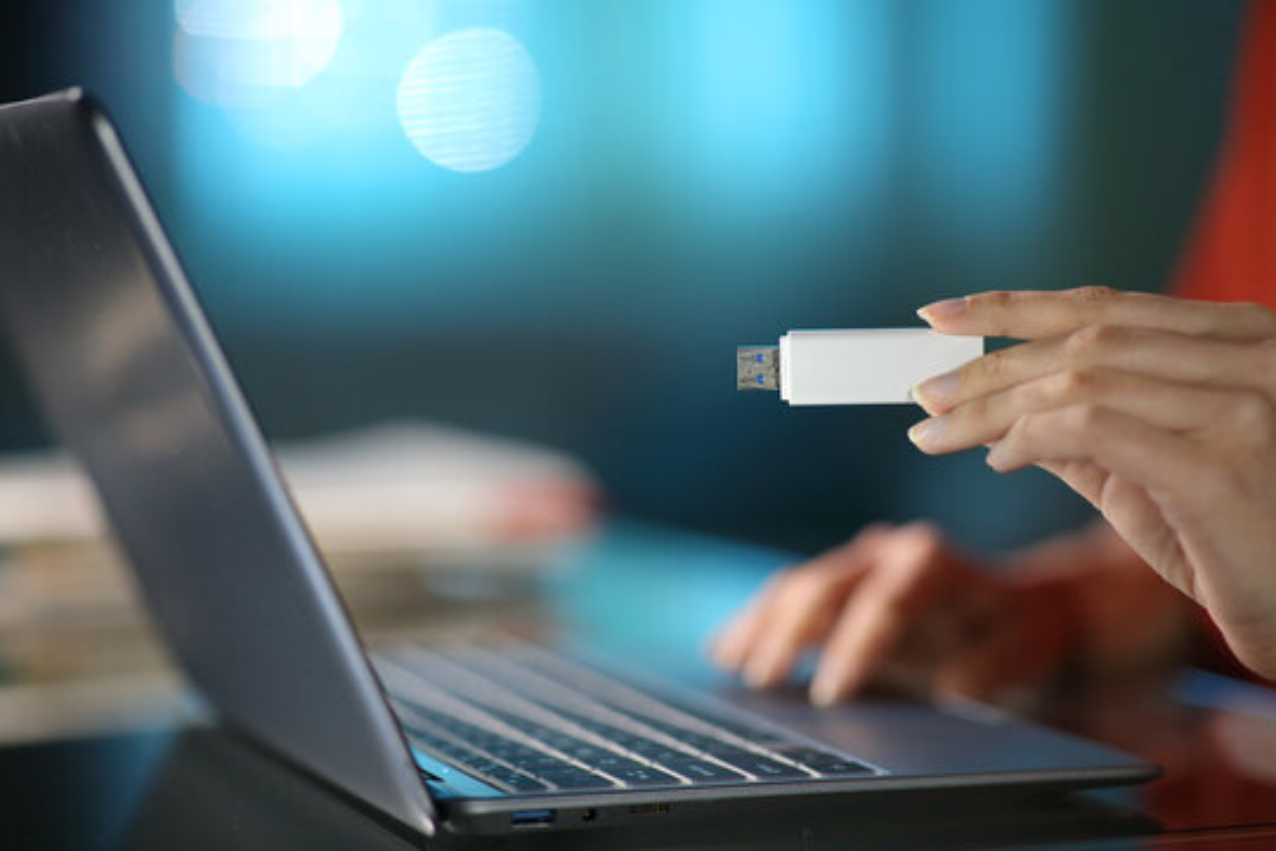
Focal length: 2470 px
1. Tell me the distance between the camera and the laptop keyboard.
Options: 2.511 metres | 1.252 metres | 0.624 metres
0.624 metres
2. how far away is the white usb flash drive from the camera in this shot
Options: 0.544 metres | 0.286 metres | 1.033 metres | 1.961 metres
0.544 metres
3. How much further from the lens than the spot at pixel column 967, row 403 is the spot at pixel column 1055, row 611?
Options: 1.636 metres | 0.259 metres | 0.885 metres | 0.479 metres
0.259 metres
